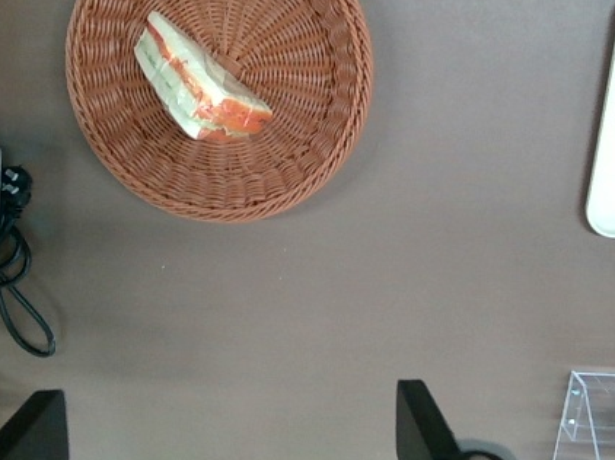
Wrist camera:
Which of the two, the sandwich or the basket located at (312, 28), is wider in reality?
the basket

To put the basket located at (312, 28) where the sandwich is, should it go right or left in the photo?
left

